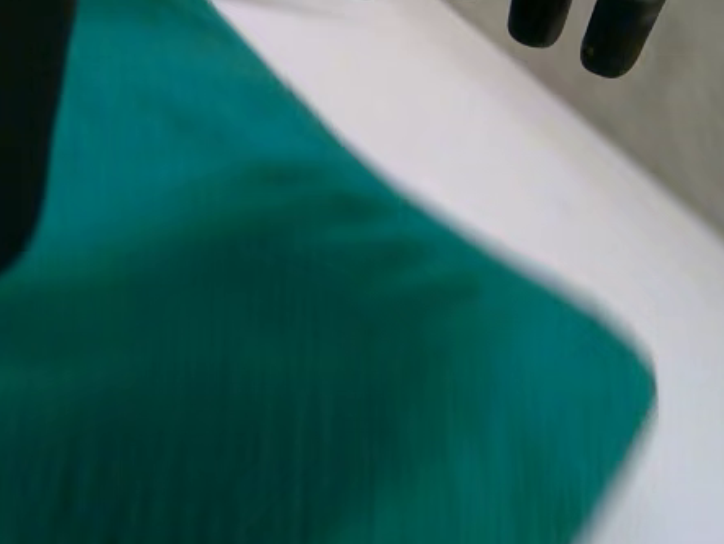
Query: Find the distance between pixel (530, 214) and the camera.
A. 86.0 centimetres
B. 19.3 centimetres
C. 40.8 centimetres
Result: C. 40.8 centimetres
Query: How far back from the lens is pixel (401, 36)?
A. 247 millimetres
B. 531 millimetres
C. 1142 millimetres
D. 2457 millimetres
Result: B. 531 millimetres
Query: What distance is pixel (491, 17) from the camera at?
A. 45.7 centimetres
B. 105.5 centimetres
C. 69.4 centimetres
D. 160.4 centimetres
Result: C. 69.4 centimetres
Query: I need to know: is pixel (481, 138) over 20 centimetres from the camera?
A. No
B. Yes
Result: B. Yes
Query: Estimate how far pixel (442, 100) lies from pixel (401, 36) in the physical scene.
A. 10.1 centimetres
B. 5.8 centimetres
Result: A. 10.1 centimetres
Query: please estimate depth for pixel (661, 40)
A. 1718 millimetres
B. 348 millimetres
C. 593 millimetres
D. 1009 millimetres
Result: C. 593 millimetres
